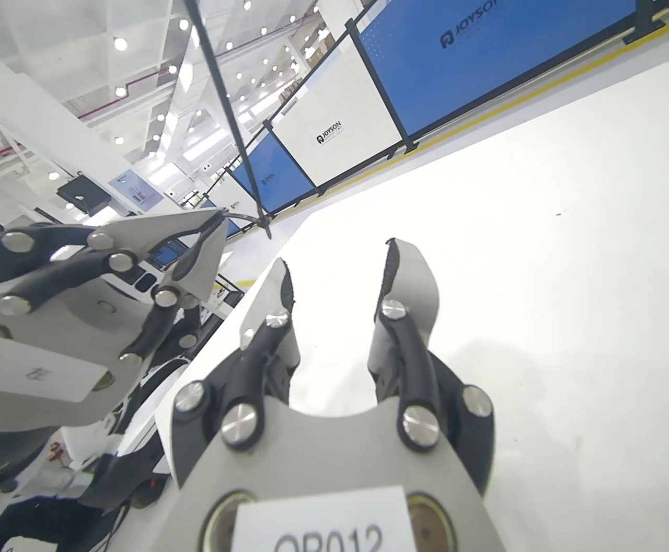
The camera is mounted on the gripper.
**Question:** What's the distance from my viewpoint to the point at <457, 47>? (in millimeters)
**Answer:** 1624mm.

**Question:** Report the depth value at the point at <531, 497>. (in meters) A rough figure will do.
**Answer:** 0.12m.

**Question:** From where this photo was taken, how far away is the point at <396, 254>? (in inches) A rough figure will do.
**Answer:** 4in.

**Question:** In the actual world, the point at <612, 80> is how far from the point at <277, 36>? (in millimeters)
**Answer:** 6970mm.

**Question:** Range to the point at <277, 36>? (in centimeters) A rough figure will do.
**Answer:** 563cm.

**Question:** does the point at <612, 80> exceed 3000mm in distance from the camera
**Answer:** No.

